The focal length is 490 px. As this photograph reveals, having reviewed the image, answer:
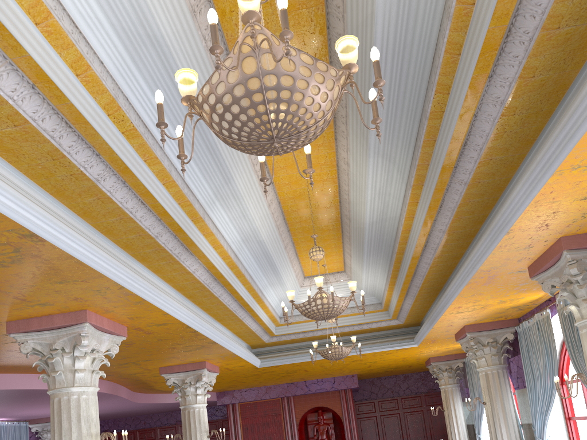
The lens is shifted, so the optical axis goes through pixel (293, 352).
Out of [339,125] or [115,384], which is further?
[115,384]

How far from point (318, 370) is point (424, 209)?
9.13m

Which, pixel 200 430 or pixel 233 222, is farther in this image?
pixel 200 430

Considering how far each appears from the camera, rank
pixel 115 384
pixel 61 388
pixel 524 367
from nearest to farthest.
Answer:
pixel 61 388 → pixel 524 367 → pixel 115 384

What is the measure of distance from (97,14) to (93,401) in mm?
4311

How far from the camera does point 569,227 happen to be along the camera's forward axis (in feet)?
16.6

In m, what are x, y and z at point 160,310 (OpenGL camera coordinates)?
(-1.71, 0.53, -6.28)

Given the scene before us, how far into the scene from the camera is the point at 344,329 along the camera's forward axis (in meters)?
12.0

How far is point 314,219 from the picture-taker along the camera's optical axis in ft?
26.8

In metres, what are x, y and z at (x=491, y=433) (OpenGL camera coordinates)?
(4.06, -1.67, -10.06)

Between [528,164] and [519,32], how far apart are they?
1.76 metres

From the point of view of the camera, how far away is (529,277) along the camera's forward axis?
631 cm

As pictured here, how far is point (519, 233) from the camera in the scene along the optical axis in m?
5.06

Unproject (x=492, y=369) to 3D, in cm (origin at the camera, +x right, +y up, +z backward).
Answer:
(406, -35, -1004)

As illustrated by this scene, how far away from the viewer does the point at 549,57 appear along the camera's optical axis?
334cm

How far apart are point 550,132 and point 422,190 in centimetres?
167

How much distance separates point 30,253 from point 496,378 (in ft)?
28.7

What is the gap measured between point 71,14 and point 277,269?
593cm

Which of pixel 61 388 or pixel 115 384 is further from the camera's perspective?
pixel 115 384

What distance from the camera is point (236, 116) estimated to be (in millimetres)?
2215

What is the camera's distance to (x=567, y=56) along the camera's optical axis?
335cm

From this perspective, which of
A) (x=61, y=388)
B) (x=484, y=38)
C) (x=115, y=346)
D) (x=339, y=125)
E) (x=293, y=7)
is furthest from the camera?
(x=115, y=346)

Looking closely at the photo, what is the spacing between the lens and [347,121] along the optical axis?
17.4 ft
